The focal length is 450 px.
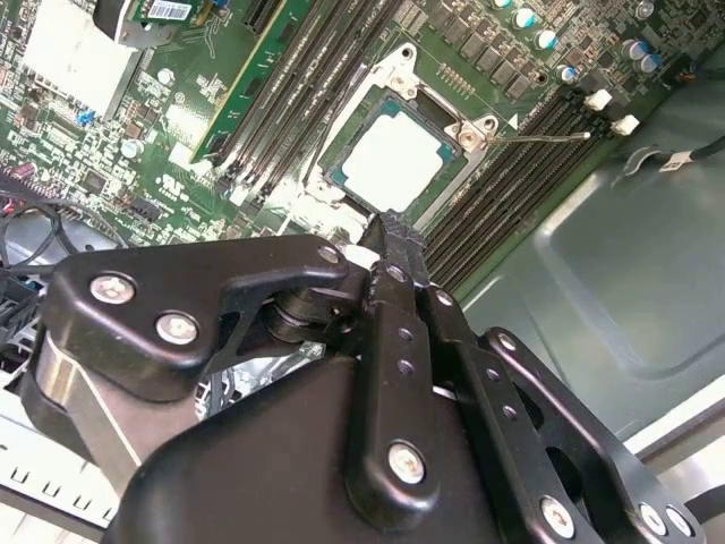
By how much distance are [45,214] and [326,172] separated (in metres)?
0.172

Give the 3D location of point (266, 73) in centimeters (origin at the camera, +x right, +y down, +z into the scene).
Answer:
(-4.6, -9.6, 21.8)

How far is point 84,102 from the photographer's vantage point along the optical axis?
23.1 centimetres

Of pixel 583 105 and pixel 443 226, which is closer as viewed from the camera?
pixel 583 105

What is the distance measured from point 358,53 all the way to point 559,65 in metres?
0.100

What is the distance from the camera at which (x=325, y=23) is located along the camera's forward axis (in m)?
0.215

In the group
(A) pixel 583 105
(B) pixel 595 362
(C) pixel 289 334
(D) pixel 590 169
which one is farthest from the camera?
(D) pixel 590 169

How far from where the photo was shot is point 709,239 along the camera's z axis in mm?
166

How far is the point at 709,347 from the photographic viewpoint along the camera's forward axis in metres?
0.135

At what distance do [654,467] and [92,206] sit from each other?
0.299 m

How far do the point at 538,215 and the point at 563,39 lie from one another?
91mm

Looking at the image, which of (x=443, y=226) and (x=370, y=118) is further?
(x=443, y=226)

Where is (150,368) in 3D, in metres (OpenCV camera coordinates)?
(-0.030, 0.014, 0.063)

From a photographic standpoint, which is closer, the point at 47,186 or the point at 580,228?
the point at 580,228

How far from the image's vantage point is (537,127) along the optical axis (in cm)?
23.5

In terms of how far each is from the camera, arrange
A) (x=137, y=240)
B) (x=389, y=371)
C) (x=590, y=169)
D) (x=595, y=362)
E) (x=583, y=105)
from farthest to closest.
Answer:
1. (x=137, y=240)
2. (x=590, y=169)
3. (x=583, y=105)
4. (x=595, y=362)
5. (x=389, y=371)

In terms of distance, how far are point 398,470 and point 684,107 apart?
241 mm

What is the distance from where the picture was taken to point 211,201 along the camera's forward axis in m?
0.262

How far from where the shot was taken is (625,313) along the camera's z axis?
7.02 inches

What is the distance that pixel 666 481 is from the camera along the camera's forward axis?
140mm

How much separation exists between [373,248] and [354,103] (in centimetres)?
11.6

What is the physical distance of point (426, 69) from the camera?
0.225m

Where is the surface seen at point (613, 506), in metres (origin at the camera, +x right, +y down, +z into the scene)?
(0.048, 0.045, 0.084)
